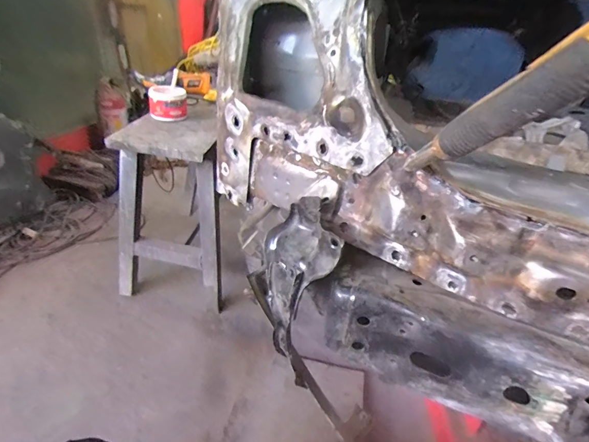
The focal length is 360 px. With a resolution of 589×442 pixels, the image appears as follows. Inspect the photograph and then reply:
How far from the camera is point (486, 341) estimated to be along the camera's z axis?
0.340m

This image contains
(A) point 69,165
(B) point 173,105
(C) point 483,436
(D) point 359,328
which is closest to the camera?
(D) point 359,328

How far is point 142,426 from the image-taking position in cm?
89.6

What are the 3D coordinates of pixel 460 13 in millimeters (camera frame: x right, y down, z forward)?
(659, -822, 1404)

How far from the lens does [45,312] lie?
1.149 m

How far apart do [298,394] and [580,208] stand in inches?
34.46

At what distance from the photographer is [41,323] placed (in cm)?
110.6

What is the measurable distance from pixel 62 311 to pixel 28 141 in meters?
0.770

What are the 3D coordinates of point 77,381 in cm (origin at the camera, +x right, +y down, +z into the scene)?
(-59.2, 43.7, 97.1)

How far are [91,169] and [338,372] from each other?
1.435m

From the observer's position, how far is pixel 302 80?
1.747ft

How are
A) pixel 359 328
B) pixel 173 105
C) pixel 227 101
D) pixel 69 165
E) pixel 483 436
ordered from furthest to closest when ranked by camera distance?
pixel 69 165
pixel 173 105
pixel 483 436
pixel 227 101
pixel 359 328

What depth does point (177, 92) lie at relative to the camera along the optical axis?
3.533 feet

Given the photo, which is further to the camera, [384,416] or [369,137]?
[384,416]

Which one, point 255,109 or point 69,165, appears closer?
point 255,109

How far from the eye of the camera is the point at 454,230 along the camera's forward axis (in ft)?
1.077

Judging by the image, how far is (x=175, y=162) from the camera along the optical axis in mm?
2044

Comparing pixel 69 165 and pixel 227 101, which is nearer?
pixel 227 101

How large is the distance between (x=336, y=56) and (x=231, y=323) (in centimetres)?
102.2

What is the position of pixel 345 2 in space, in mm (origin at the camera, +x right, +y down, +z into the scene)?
(52, -222, 360)

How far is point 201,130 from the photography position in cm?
104.6

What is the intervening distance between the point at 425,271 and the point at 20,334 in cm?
121.5

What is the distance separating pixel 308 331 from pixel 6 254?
118.0 cm
